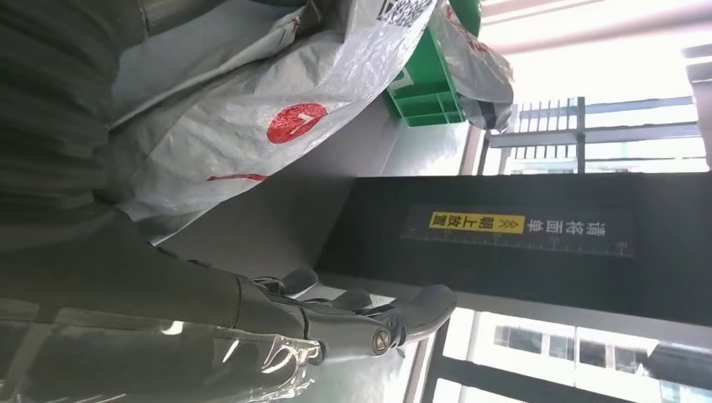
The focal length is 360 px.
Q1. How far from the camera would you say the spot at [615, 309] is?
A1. 26.5 cm

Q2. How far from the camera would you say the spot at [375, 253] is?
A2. 37.6 cm

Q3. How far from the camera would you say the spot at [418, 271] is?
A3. 34.5 cm

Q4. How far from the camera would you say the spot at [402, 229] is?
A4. 38.1 cm

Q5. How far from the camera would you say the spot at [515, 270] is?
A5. 31.0 cm

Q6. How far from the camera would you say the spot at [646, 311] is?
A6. 25.7 cm

